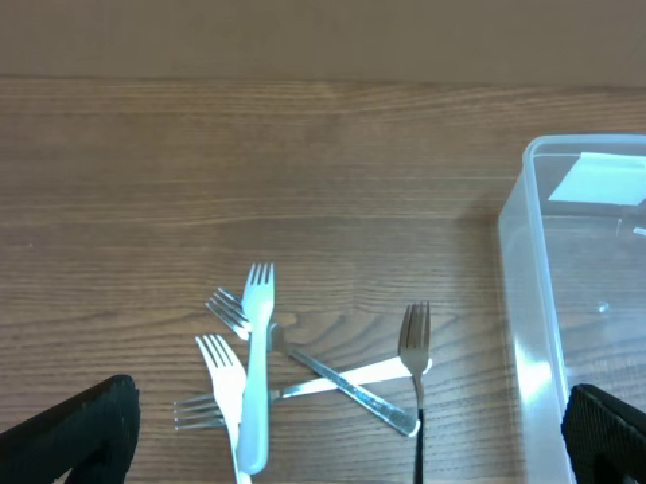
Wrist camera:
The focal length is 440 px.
Input: As the frame is displayed, does the metal fork at (413,343) sit down or up from the dark handle at (420,438)?
Output: up
Input: If the gripper heads right from where it is now, is it moving away from the metal fork at (413,343)?
Output: no
Input: Which side of the image should the dark handle at (420,438) move toward to become horizontally centred?
Output: left
